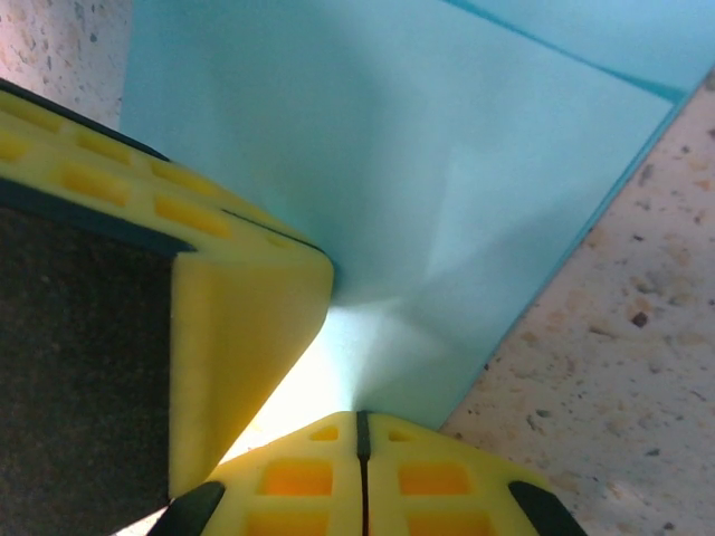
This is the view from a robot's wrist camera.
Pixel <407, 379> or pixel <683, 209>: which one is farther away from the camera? pixel <407, 379>
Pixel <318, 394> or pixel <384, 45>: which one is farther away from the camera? pixel <318, 394>
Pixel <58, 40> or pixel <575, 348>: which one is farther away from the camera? pixel <58, 40>
